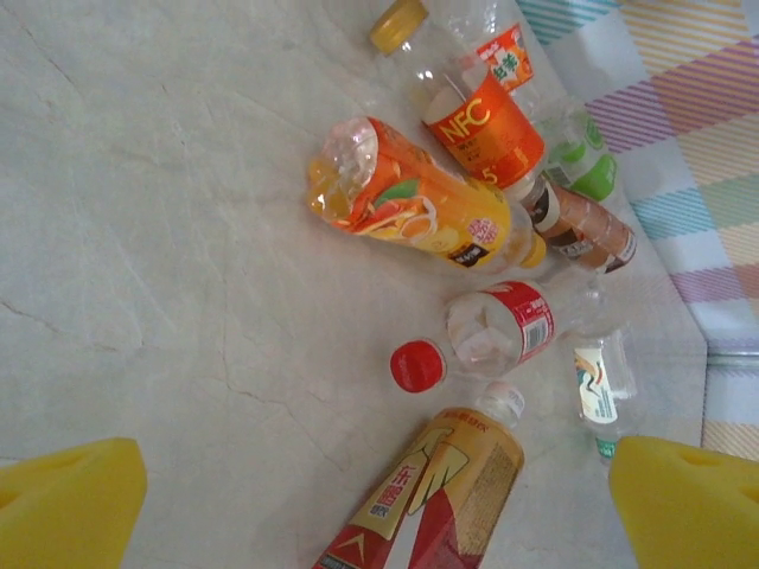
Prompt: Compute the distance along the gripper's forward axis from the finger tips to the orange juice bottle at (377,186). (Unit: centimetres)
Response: 17.1 cm from the fingertips.

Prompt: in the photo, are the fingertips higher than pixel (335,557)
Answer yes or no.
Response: Yes.

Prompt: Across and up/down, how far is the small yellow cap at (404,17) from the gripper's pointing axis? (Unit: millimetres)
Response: It's 21 mm right and 97 mm up.

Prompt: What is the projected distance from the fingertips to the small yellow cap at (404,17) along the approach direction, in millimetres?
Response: It's 274 mm.

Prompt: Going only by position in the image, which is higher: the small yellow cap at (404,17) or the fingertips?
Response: The small yellow cap at (404,17) is higher in the image.

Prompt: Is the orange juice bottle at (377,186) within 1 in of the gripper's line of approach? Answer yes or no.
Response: yes

